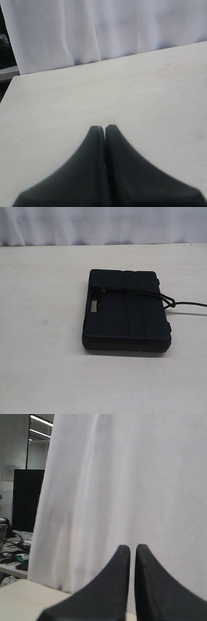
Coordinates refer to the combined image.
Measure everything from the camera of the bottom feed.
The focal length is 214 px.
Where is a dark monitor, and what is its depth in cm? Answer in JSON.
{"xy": [27, 499], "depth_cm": 128.5}
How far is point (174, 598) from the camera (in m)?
0.07
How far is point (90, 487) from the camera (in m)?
0.85
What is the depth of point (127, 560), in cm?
9.7
